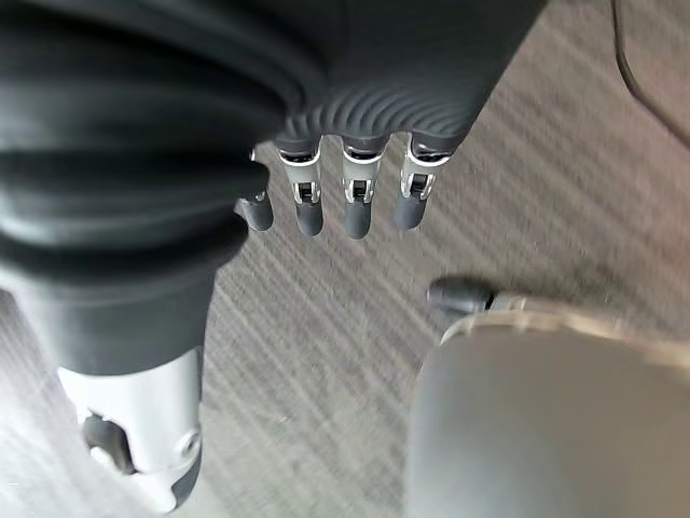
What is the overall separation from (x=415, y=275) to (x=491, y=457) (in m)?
0.44

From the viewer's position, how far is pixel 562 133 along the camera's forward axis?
1.705 ft

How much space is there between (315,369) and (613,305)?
0.51 metres

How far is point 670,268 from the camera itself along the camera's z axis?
1.601 ft

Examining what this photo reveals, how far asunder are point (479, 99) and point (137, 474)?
127 mm

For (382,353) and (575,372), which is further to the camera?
(382,353)

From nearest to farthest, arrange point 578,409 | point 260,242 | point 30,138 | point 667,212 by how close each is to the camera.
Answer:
point 30,138
point 578,409
point 667,212
point 260,242

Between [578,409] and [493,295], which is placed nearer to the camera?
[578,409]

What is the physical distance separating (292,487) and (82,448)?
0.68 meters

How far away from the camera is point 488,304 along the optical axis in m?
0.53

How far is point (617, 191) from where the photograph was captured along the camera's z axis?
0.50 metres

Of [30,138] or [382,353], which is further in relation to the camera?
[382,353]

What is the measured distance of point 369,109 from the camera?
9.1cm

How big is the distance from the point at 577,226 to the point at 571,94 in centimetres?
19.9

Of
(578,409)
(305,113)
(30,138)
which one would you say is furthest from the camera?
(578,409)

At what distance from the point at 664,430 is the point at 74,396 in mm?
224

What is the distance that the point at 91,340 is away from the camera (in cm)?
5.8

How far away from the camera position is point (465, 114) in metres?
0.10

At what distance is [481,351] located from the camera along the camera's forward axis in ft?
0.78

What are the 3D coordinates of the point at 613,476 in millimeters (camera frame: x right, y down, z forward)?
(121, 84, 142)

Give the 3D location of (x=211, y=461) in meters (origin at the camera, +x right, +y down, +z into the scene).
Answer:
(-0.272, 0.434, 0.807)

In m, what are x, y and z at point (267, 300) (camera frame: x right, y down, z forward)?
(-0.123, 0.049, 0.701)

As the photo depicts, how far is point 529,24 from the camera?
0.07 m
